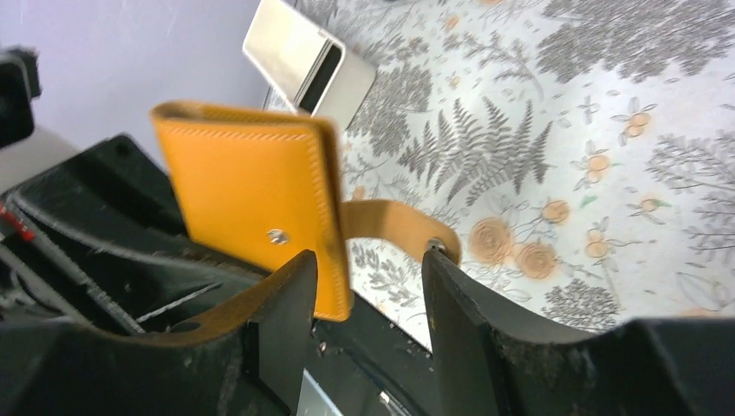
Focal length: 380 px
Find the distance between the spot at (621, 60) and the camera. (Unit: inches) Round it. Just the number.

10

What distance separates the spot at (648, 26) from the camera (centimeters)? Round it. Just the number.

25

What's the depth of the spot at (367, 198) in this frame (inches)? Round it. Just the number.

17

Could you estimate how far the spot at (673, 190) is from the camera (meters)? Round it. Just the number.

0.23

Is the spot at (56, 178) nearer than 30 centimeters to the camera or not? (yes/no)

Yes.

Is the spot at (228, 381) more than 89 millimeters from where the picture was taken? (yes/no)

No.

